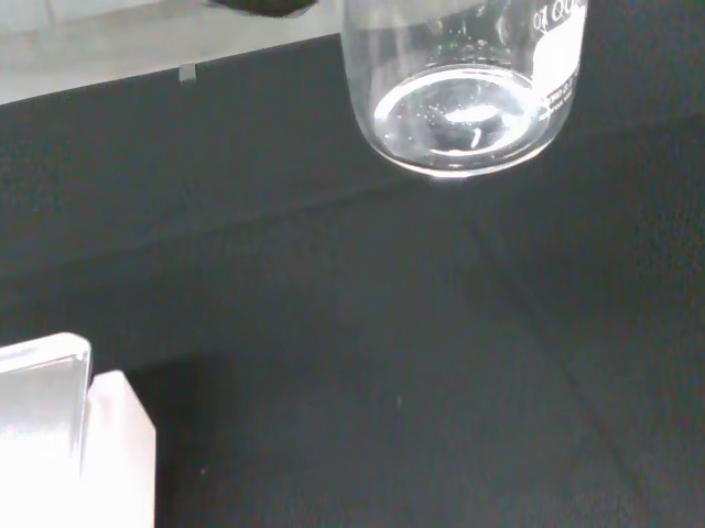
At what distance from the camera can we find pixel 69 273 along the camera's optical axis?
0.41 m

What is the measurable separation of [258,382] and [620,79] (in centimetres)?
35.6

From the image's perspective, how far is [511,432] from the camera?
0.30 meters

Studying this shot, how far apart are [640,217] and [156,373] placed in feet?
0.93

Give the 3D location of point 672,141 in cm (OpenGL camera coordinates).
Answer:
(20.5, 8.0, -44.0)

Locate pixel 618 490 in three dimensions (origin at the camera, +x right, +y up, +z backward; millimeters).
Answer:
(110, -94, -284)

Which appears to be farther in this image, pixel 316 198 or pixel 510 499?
pixel 316 198

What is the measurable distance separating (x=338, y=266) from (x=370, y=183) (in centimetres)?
8.5

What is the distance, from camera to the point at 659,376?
1.044 ft

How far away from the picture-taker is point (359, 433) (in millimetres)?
312

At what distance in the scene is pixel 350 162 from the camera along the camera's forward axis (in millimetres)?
471

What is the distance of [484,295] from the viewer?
0.36 m

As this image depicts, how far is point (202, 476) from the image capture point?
305 millimetres

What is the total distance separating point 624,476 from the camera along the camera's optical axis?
28.8cm

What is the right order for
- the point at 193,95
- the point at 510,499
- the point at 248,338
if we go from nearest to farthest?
the point at 510,499 → the point at 248,338 → the point at 193,95

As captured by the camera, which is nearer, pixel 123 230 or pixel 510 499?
pixel 510 499

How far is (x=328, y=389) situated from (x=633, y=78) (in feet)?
1.13

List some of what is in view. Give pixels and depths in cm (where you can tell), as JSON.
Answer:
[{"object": "balance", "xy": [66, 441], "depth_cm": 27.4}, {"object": "beaker", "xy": [463, 99]}]
